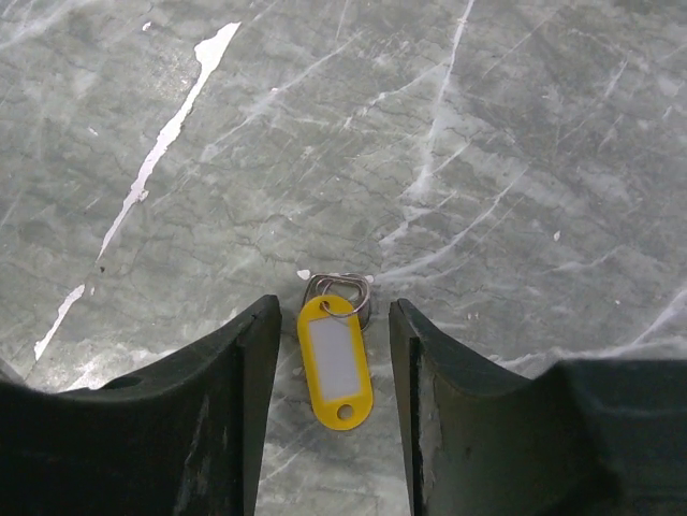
the yellow plastic tag real width	2.2 centimeters
the yellow plastic tag longest visible dimension	4.8 centimeters
depth of the yellow plastic tag	15.0 centimeters
